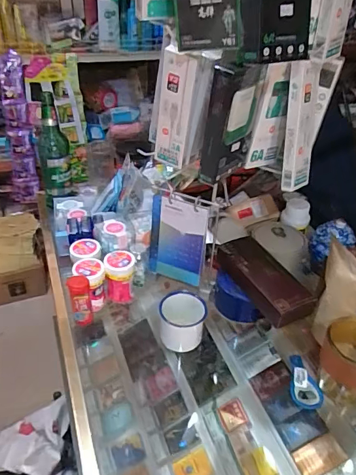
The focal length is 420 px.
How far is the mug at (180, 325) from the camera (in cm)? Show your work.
Opposite edges: (182, 290), (182, 353)
True span ≈ 10.3 cm
Span in the image = 353 - 290 = 63 px
Distance from the camera = focal length * true span / span in the image = 420 * 10.3 / 63 = 68.7 cm
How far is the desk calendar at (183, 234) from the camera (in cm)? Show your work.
Opposite edges: (181, 196), (173, 279)
True span ≈ 15.0 cm
Span in the image = sqrt((181 - 173)^2 + (279 - 196)^2) = 83 px
Distance from the camera = focal length * true span / span in the image = 420 * 15.0 / 83 = 75.9 cm
